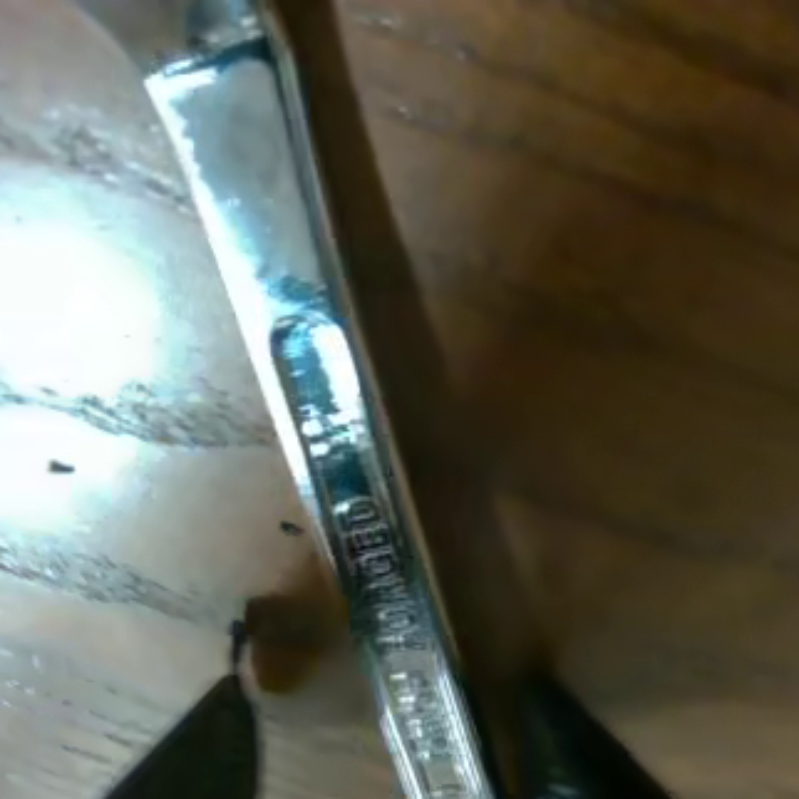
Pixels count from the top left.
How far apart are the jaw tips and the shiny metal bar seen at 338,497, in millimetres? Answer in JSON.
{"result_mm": 35}
